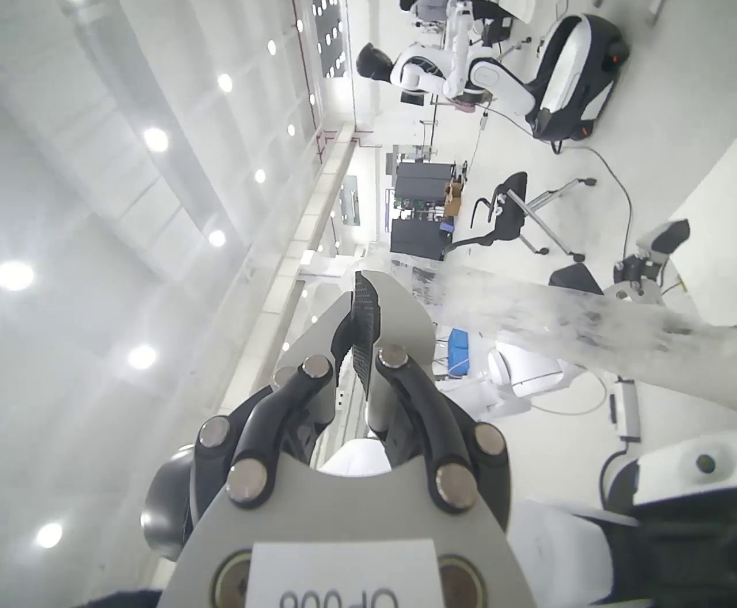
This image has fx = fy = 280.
Depth comparison of the spot at (568, 100) and the spot at (406, 178): the farther is the spot at (406, 178).
Of the spot at (620, 406) and the spot at (243, 486), the one in front from the camera's view is the spot at (243, 486).
Looking through the camera, the spot at (422, 432) is about 3 inches away.
Going straight from the spot at (590, 53) to the spot at (388, 429) covers 84 inches.
Between the spot at (388, 429) and the spot at (590, 53), the nearer to the camera turns out to be the spot at (388, 429).
